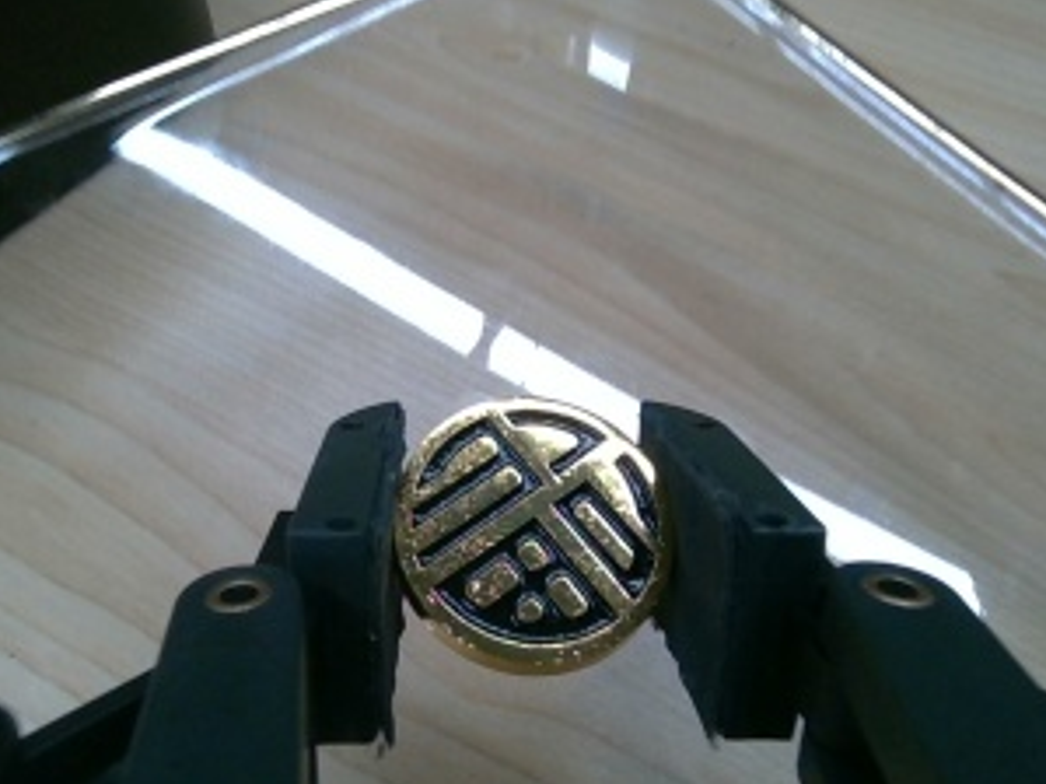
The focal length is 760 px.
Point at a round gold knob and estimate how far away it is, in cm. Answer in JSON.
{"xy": [533, 554], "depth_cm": 8.8}
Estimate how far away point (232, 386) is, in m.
0.175
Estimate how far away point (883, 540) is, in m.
0.160
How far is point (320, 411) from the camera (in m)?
0.173
